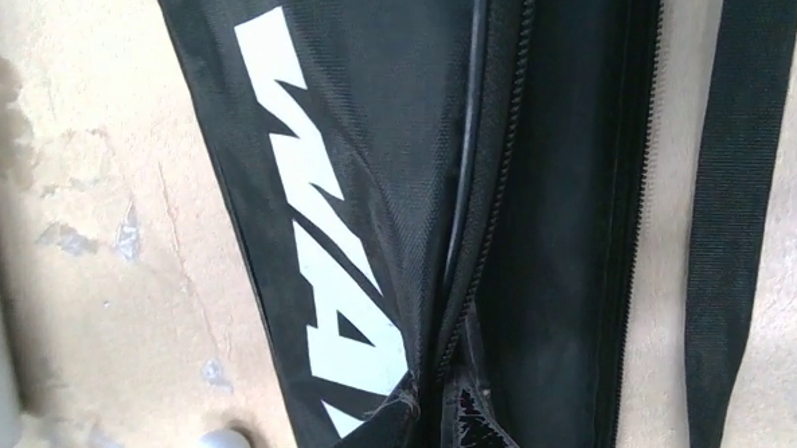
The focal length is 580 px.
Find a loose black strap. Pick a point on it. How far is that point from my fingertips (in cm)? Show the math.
Where the fingertips would meet: pixel (443, 380), depth ≈ 14.8 cm
Loose black strap: pixel (735, 197), depth ≈ 15.6 cm
Forward = object depth − fingertip depth = 15.6 − 14.8 = 0.8 cm
Right of the fingertips ≈ 7.9 cm
Down from the fingertips ≈ -4.8 cm
Straight-line distance = √(forward² + right² + down²) = √(0.8² + 7.9² + (-4.8)²) = 9.3 cm
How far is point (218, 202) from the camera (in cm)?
22.3
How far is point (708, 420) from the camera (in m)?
0.180
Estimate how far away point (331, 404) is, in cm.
23.7
